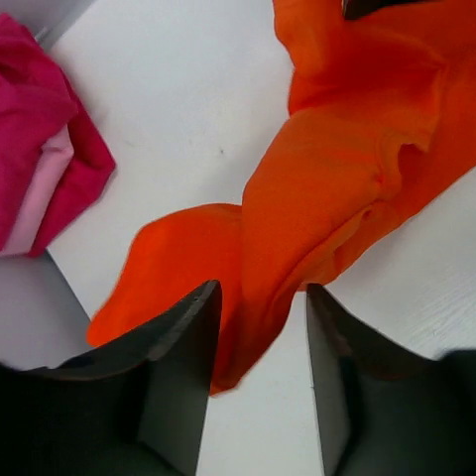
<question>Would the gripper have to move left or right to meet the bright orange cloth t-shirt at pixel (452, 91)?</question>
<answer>Easy: right.</answer>
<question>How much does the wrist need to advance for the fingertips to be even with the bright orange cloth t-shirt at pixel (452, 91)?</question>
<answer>About 24.8 cm.</answer>
